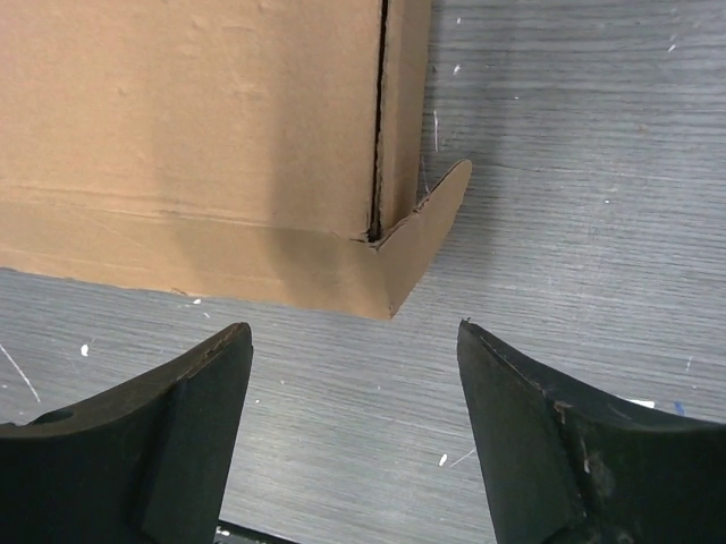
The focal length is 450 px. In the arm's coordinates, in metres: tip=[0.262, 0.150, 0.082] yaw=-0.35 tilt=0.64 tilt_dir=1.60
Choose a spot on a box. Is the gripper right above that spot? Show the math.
Box: at (193, 136)
Spot straight below the gripper: (364, 310)
Gap right in the image ≈ -0.054 m
Gap up in the image ≈ 0.062 m
Image right, in the arm's axes = (cos(yaw), sin(yaw)) = (cos(-0.35), sin(-0.35)) = (0.939, -0.343)
Image up, in the arm's axes = (-sin(yaw), cos(yaw)) = (0.343, 0.939)
Move = gap right * image right + gap up * image up = -0.054 * (0.939, -0.343) + 0.062 * (0.343, 0.939) = (-0.029, 0.077) m
Target = tip + move = (0.262, 0.150) + (-0.029, 0.077) = (0.233, 0.227) m
Distance to move = sqrt((-0.029)^2 + 0.077^2) = 0.082 m
Lined up (within 0.02 m)? 0.082 >= 0.02, so no
